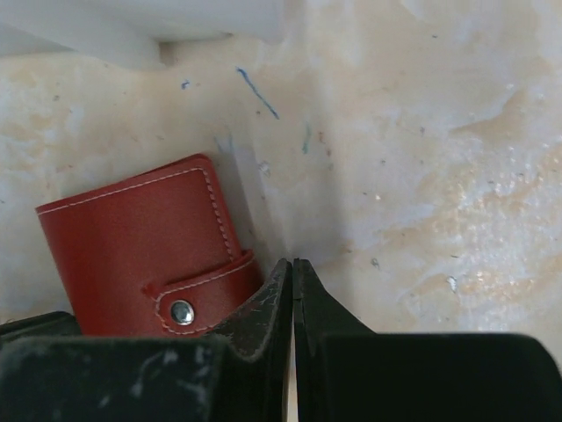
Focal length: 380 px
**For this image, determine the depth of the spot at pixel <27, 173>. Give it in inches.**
About 6.7 in.

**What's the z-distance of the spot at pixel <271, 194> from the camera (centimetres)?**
About 15.0 cm from the camera.

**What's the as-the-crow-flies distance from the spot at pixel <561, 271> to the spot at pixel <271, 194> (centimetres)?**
~11.2 cm

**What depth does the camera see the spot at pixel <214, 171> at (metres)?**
I'd say 0.142 m.

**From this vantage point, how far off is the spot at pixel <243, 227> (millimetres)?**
155 mm.

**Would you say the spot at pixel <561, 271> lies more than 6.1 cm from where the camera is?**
yes

